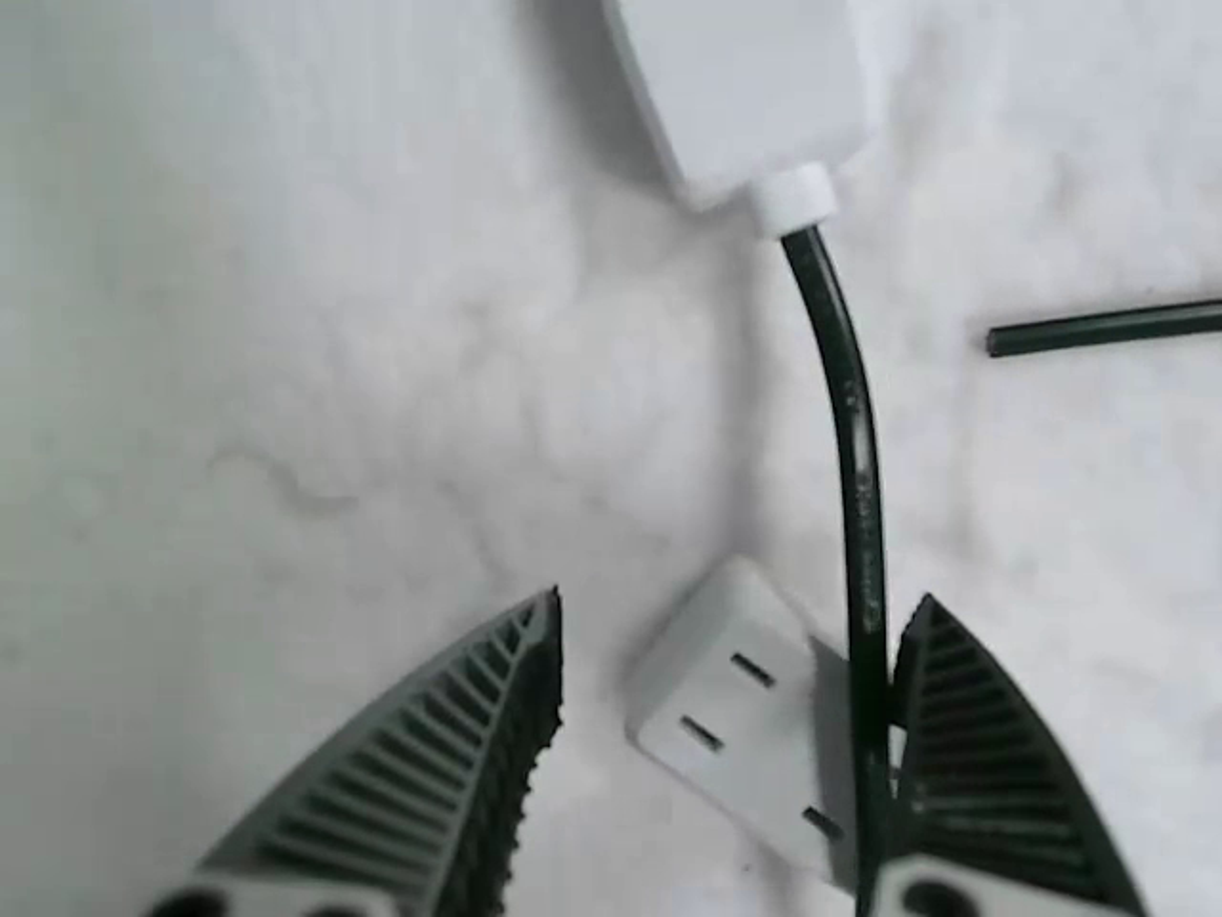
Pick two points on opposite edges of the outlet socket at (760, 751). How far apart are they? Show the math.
True size: about 3.2 cm
Edge pixels: (718, 807), (835, 654)
Apparent size = sqrt((835 - 718)^2 + (807 - 654)^2) = 193 px
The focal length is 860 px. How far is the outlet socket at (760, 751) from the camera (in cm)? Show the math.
Depth = focal length * true size / apparent size = 860 * 3.2 / 193 = 14.3 cm
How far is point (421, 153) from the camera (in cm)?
13.7
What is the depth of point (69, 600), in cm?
15.6
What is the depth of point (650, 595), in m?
0.144
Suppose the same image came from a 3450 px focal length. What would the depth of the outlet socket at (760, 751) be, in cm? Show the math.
Depth = focal length * true size / apparent size = 3450 * 3.2 / 193 = 57.2 cm
